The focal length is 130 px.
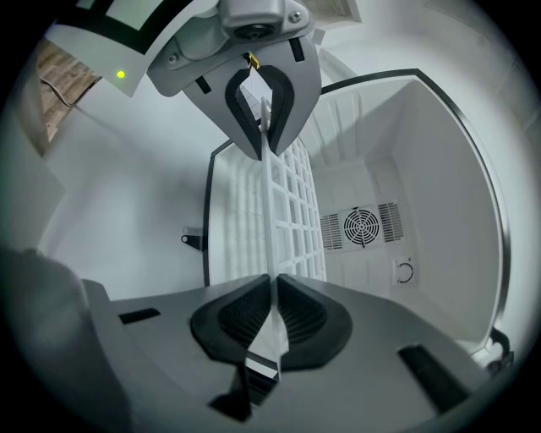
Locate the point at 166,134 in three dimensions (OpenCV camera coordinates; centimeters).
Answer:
(-25.4, -18.0, 22.5)

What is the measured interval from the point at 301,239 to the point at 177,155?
321mm

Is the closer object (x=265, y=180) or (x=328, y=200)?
(x=265, y=180)

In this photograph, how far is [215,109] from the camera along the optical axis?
0.243 feet

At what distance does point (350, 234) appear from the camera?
0.28 metres

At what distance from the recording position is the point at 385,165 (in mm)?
257

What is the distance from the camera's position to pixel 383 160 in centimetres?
26.2

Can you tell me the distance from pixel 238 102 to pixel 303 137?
193mm

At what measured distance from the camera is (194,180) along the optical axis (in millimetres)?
271

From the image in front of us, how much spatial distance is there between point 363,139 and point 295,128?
0.773 ft

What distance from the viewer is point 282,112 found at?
0.274 feet

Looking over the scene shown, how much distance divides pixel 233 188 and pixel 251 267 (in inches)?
7.81

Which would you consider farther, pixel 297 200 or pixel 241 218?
pixel 241 218

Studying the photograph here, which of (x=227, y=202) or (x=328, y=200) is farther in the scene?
(x=328, y=200)

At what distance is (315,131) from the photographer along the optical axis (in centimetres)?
21.7

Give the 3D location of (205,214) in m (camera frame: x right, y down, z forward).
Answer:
(-0.144, 0.011, 0.254)

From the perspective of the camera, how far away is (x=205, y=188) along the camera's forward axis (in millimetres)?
290

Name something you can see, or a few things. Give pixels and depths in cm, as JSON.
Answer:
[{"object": "fan", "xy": [361, 226], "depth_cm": 26.4}, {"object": "shelf", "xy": [286, 211], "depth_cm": 13.4}]
